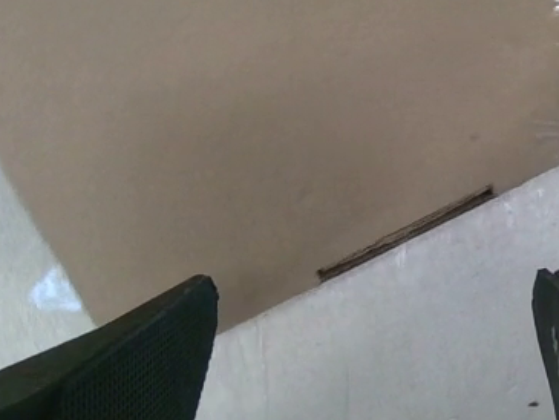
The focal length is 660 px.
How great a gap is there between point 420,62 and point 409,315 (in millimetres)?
122

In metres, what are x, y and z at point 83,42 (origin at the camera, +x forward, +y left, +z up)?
(0.176, 0.048, 0.042)

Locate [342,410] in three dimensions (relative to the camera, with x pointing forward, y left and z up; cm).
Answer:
(27.5, -2.7, -8.2)

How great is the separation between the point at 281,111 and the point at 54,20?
59 mm

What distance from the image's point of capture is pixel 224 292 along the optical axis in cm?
19.4

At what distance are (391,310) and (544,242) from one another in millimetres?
73

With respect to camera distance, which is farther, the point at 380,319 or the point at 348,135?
the point at 380,319

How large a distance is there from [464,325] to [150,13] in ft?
0.583

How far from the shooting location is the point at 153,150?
183mm

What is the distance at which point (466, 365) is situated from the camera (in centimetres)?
27.7

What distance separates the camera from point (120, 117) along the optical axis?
7.11 inches

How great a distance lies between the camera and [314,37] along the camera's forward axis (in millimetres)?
180

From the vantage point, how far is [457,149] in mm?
190

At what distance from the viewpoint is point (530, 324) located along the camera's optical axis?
0.906ft

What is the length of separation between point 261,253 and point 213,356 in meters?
0.085

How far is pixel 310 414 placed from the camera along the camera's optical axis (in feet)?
0.897

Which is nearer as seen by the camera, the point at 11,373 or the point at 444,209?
the point at 11,373

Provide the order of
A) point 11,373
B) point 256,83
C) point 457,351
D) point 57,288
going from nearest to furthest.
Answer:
point 11,373 → point 256,83 → point 57,288 → point 457,351

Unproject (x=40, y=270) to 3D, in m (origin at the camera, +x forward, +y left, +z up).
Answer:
(0.251, 0.080, -0.020)

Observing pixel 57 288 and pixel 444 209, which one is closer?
pixel 444 209

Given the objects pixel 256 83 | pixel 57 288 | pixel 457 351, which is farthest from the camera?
pixel 457 351

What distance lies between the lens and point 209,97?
0.181m

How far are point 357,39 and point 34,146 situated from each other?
87 mm
